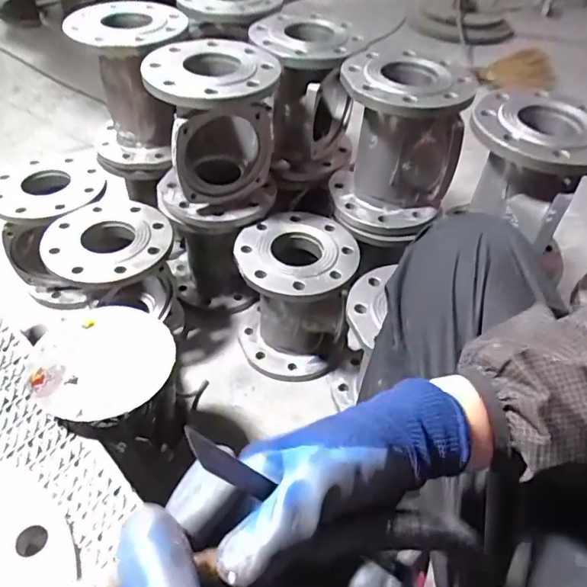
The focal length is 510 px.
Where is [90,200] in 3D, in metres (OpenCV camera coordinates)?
(-0.345, -0.157, 0.861)

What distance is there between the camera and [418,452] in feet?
0.935

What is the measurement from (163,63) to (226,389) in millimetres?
524

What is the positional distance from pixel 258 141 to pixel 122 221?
0.257 metres

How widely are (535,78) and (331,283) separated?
150.9 centimetres

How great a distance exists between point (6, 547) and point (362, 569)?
0.204m

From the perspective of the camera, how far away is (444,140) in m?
0.765

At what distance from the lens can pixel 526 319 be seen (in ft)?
1.131

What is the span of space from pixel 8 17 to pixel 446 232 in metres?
2.063

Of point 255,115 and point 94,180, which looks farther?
point 94,180

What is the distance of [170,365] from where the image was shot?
61.7cm

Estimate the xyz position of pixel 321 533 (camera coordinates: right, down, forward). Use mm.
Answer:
(14, 117, 248)

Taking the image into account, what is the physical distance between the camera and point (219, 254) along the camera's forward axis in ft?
3.100

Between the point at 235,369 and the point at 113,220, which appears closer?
the point at 113,220

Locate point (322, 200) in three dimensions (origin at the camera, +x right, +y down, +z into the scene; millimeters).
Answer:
(54, -174, 952)

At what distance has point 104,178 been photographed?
3.042 feet

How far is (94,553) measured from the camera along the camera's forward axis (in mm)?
500

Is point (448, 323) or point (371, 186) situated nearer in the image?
point (448, 323)

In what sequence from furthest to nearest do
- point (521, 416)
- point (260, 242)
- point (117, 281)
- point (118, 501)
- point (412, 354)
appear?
point (260, 242) > point (117, 281) > point (118, 501) > point (412, 354) > point (521, 416)

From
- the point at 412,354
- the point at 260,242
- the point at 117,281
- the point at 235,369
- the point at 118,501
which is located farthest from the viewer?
the point at 235,369

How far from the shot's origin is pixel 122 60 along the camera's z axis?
0.817 metres

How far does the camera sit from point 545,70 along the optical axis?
1755mm

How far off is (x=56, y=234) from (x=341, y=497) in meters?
0.712
